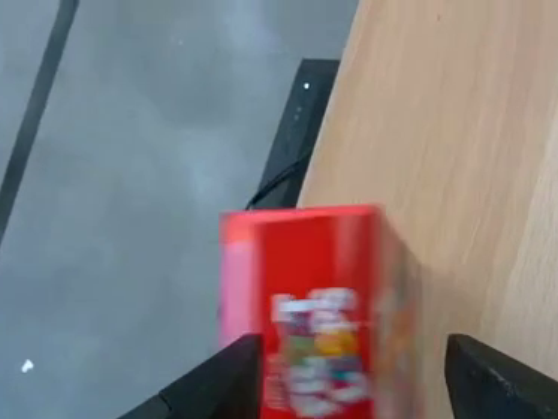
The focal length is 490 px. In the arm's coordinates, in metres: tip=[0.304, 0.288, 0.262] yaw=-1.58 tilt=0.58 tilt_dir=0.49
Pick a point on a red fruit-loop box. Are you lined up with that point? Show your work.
Red fruit-loop box: at (319, 268)
Spot straight below the gripper: (362, 357)
Gap right in the picture ≈ -0.008 m
Gap up in the picture ≈ 0.020 m
Picture right, in the arm's axes = (cos(yaw), sin(yaw)) = (cos(-1.58), sin(-1.58)) = (-0.009, -1.000)
Picture up, in the arm's axes = (-sin(yaw), cos(yaw)) = (1.000, -0.009)
Move = gap right · picture right + gap up · picture up = -0.008 · (-0.009, -1.000) + 0.020 · (1.000, -0.009) = (0.020, 0.008) m
New position = tip + move = (0.304, 0.288) + (0.020, 0.008) = (0.324, 0.296) m
Length of the move = √(0.020² + 0.008²) = 0.022 m
Lined up (within 0.02 m)? 0.022 ≥ 0.02, so no
